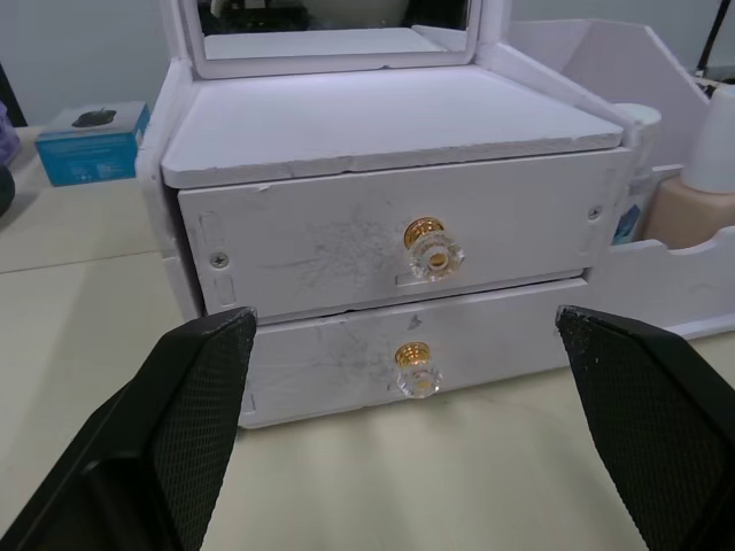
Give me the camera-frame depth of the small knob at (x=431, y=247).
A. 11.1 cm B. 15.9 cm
B

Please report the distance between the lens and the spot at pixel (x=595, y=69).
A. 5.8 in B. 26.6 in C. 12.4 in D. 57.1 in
C

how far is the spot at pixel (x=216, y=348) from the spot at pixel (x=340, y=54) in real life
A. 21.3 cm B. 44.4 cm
A

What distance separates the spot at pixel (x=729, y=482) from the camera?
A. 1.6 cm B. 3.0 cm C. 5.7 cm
C

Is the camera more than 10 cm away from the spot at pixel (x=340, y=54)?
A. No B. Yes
B

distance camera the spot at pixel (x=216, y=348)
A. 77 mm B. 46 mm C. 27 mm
A

